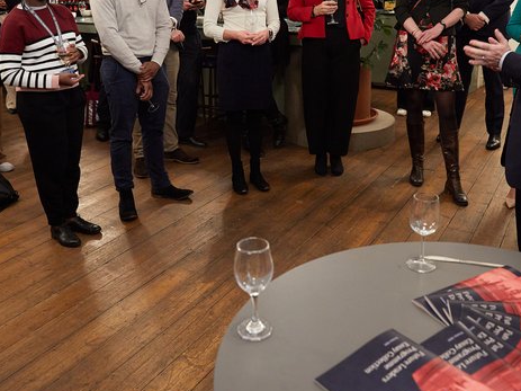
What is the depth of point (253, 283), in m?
1.226
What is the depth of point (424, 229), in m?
1.519
